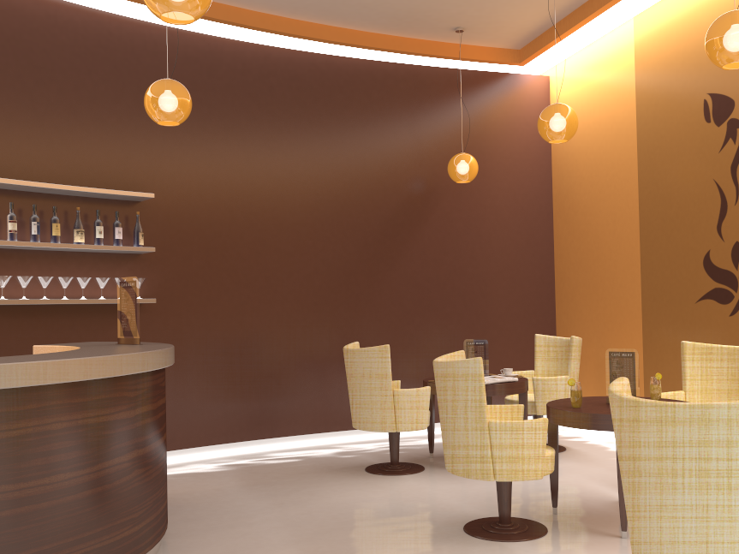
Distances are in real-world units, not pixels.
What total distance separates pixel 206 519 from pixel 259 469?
57.5 inches

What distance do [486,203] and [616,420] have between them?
5723mm

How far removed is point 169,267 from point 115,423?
3.21 meters

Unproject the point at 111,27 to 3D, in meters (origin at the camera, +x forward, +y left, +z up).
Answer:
(6.39, 2.15, 2.07)

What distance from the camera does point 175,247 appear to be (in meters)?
6.65

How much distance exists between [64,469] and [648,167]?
5.41 m

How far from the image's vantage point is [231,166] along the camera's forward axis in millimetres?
6987

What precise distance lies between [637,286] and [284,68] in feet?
12.7

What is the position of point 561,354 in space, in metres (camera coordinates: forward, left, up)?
(6.98, -1.77, -0.72)

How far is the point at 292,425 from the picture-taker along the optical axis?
7166mm

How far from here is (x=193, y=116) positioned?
268 inches

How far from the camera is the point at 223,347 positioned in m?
6.86

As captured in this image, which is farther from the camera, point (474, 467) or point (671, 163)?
point (671, 163)

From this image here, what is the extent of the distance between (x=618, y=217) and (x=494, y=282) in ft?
4.94

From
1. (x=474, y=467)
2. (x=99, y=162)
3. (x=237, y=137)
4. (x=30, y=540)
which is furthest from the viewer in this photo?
(x=237, y=137)

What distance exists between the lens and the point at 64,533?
324cm

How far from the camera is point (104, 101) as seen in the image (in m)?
6.31

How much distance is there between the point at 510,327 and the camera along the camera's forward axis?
8.09m

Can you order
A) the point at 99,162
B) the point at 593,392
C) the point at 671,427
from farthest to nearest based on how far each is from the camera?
the point at 593,392, the point at 99,162, the point at 671,427

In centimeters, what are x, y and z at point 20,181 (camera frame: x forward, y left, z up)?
(556, 253, 70)

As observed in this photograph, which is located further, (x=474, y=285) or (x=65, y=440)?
(x=474, y=285)

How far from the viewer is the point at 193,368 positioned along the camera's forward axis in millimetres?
6688

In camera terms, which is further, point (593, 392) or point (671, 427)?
point (593, 392)
